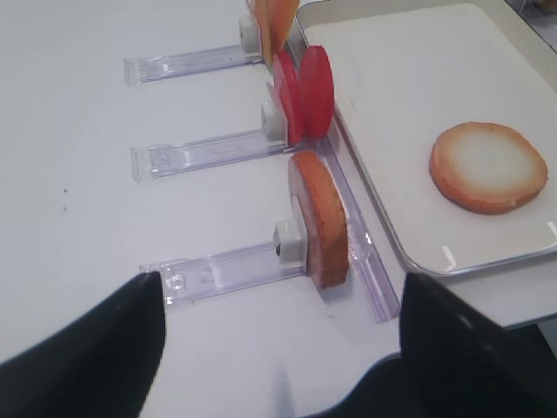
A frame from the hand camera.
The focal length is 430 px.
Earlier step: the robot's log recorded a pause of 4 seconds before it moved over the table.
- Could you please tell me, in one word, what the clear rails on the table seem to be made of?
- Plastic
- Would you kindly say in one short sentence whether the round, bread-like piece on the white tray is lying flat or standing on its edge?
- It is lying flat on the tray.
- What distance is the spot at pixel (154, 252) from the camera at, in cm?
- Around 35.2 centimetres
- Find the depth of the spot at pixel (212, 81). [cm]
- Around 47.2 centimetres
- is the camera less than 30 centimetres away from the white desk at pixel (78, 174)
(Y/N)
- N
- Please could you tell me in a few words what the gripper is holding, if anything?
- Nothing; it's empty.
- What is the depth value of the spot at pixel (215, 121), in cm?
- Around 43.7 centimetres
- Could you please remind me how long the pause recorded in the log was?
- 4 seconds
